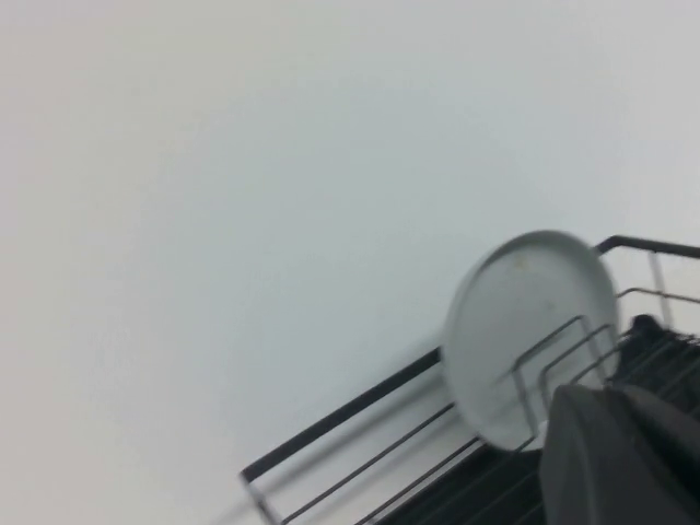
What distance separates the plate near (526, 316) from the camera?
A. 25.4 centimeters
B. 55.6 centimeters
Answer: B
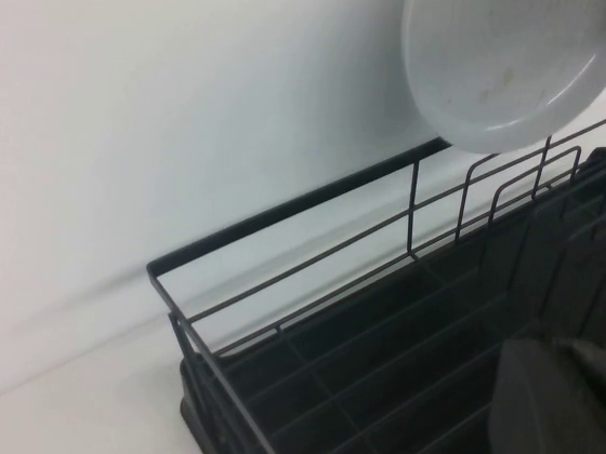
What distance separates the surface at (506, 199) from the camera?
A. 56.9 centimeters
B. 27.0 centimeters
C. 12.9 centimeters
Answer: A
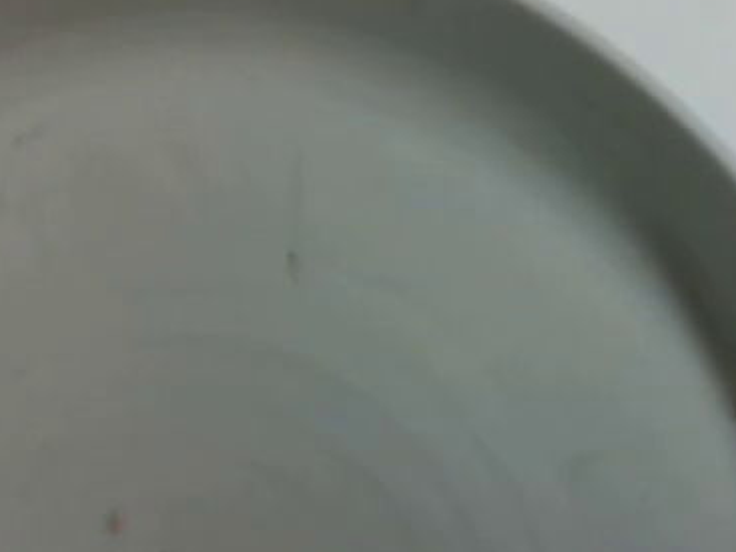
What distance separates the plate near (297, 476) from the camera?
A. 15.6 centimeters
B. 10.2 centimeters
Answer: A
